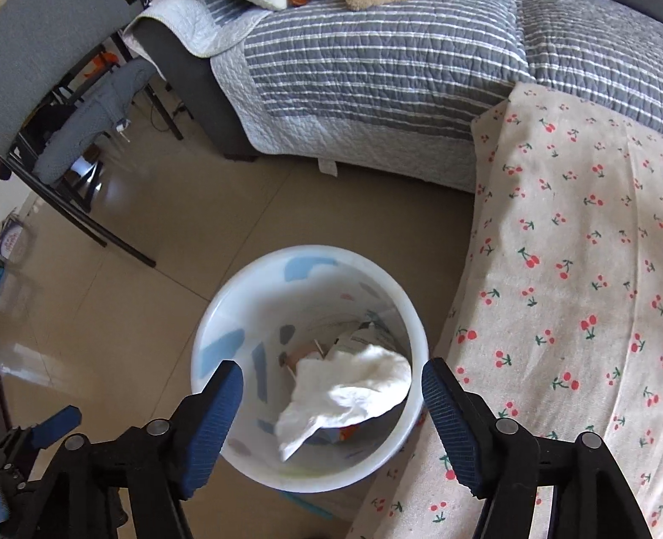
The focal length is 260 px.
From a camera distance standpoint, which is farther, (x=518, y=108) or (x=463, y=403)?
(x=518, y=108)

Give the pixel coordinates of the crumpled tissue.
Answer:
[354,391]

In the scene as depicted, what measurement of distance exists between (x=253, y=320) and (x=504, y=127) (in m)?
0.311

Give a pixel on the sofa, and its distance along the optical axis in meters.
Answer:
(375, 69), 0.366 meters

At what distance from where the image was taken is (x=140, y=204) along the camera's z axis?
0.930 m

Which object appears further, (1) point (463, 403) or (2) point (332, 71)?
(2) point (332, 71)

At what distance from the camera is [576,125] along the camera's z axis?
8.43 inches

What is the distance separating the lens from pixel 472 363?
0.569 ft

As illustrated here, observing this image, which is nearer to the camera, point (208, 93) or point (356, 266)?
point (356, 266)

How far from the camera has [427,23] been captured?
0.290 m

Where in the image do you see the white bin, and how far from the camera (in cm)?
(215,314), 24.7 cm

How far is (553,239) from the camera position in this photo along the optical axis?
0.187 m

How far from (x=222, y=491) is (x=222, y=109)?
819mm

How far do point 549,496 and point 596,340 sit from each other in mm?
104

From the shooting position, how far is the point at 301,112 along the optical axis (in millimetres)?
515

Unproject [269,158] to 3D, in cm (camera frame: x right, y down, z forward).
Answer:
(-17.3, -31.0, 81.4)

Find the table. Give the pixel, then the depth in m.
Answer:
(587, 289), 0.161 m

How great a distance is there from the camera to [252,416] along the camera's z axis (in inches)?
10.58

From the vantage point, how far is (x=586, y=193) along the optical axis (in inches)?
7.42

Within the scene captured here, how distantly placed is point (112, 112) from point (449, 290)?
779 mm

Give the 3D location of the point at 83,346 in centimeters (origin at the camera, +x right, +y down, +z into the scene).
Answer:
(-77.7, 23.4, 71.9)
